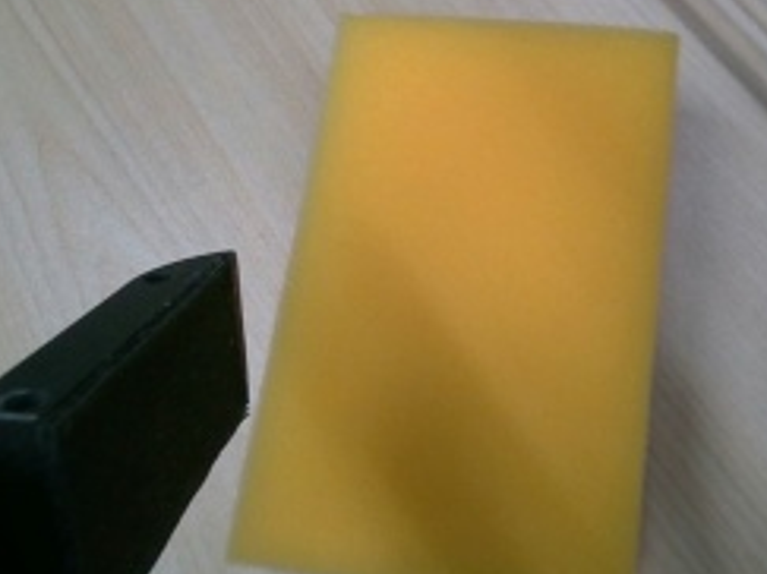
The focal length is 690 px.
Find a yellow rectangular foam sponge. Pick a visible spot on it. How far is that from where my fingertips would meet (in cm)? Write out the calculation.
Where the fingertips would meet: pixel (545, 279), depth: about 11.2 cm
Yellow rectangular foam sponge: pixel (443, 465), depth: about 11.8 cm
Ahead = object depth - fingertip depth = 11.8 - 11.2 = 0.6 cm
Right of the fingertips: about -1.7 cm
Down from the fingertips: about 3.2 cm
Total distance = sqrt(ahead^2 + right^2 + down^2) = sqrt(0.6^2 + (-1.7)^2 + 3.2^2) = 3.7 cm
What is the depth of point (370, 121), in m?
0.136
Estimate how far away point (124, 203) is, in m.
0.172
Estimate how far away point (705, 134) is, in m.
0.161
